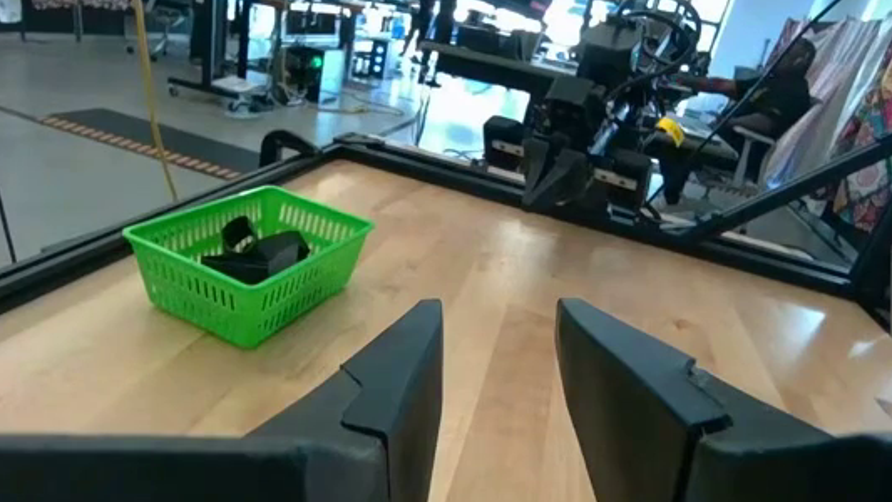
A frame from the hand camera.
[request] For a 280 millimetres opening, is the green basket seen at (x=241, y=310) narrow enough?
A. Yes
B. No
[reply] A
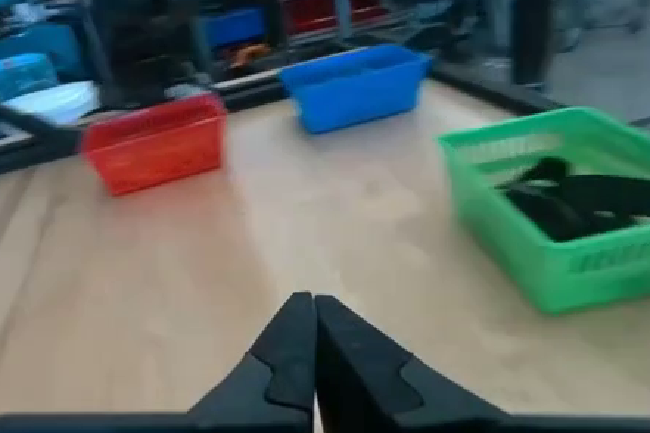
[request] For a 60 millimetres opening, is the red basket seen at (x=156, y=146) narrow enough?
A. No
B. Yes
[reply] A
